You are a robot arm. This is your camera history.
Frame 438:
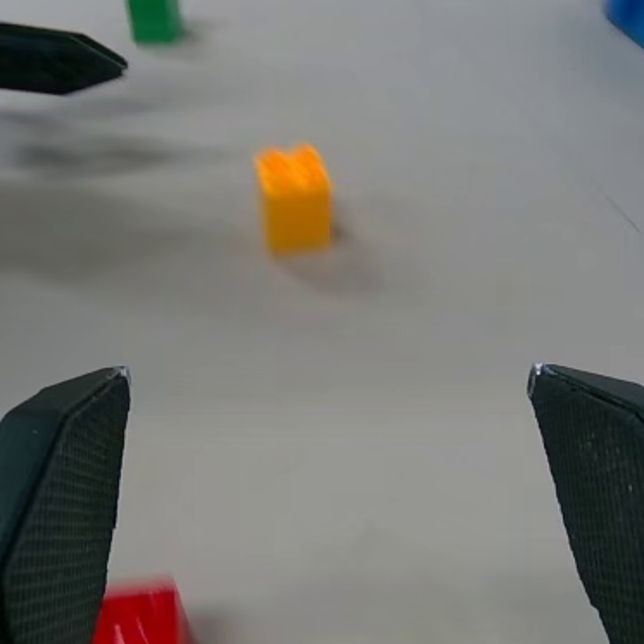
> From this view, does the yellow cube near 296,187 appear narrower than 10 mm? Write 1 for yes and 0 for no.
0
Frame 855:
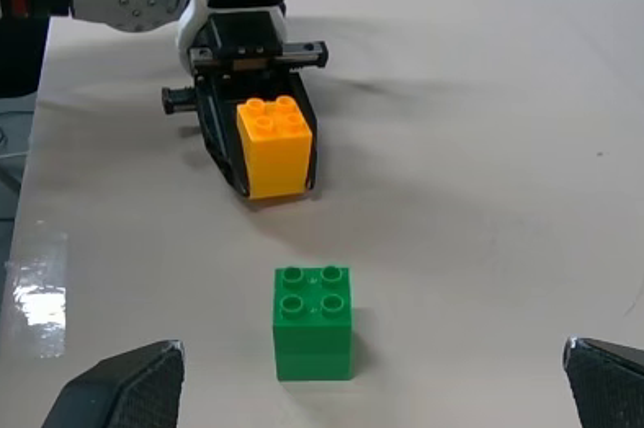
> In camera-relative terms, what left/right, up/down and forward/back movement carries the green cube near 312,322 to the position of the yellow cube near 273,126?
18 mm to the left / 85 mm up / 62 mm forward
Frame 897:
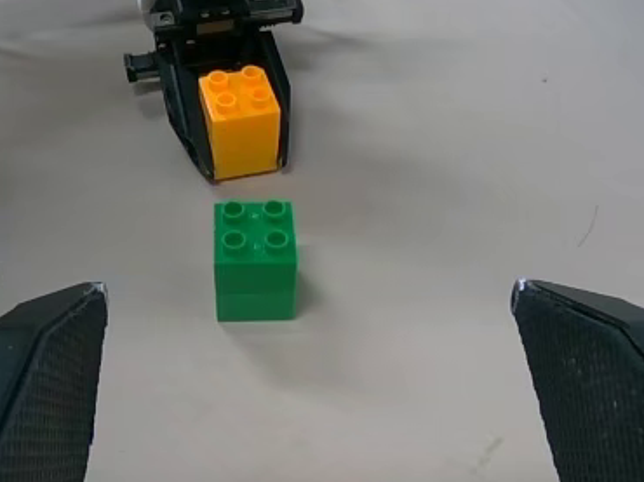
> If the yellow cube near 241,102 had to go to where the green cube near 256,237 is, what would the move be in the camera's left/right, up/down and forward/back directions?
6 mm to the right / 57 mm down / 47 mm back
